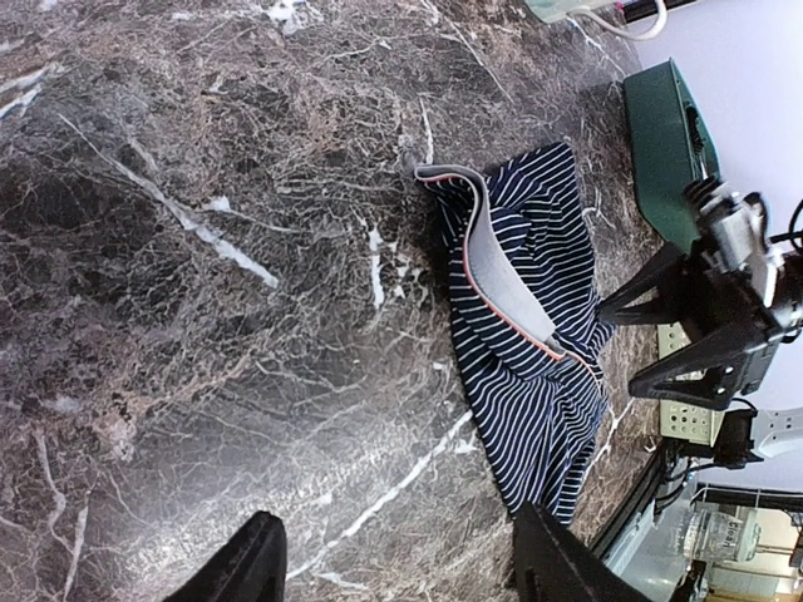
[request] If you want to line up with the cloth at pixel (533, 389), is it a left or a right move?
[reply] Right
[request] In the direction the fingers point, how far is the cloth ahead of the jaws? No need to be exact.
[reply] 17 centimetres
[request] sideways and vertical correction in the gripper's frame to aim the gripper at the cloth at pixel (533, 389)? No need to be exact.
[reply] Right by 9 centimetres, then down by 8 centimetres
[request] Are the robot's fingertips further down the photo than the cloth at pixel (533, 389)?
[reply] Yes
